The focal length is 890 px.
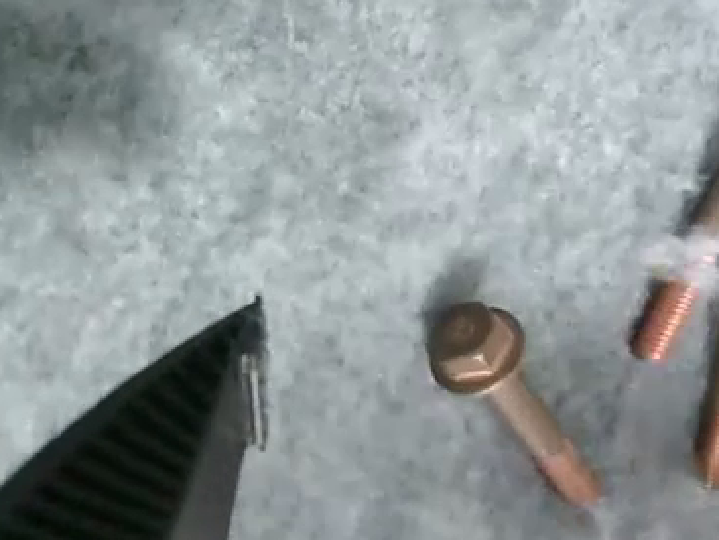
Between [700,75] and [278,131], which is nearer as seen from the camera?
[278,131]

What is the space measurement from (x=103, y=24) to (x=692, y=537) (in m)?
0.219

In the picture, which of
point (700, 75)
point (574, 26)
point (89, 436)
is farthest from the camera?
point (700, 75)

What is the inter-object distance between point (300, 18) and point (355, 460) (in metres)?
0.086

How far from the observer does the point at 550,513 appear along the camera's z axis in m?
0.220

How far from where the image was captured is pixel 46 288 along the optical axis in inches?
5.17

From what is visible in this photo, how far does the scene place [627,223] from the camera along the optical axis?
21.1cm

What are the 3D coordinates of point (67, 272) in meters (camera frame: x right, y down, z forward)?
(-0.044, 0.001, 0.133)

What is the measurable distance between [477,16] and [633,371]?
0.104m

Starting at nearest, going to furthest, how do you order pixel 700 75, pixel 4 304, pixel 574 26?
pixel 4 304
pixel 574 26
pixel 700 75

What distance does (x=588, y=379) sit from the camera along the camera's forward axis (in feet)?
0.709

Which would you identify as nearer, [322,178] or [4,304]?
[4,304]

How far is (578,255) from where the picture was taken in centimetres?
20.3

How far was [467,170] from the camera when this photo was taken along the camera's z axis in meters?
0.176

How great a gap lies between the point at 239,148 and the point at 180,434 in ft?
0.179

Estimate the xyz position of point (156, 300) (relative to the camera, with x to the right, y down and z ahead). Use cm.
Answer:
(-3.3, 0.5, 14.3)

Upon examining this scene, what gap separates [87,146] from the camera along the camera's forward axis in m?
0.129

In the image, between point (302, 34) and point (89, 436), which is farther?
point (302, 34)

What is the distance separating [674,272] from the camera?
0.222 meters

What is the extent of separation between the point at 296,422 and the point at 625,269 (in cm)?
9.3

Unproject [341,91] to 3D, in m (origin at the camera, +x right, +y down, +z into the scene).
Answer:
(-0.003, -0.031, 0.153)

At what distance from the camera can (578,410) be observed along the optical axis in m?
0.217

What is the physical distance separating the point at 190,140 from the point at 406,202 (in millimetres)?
47
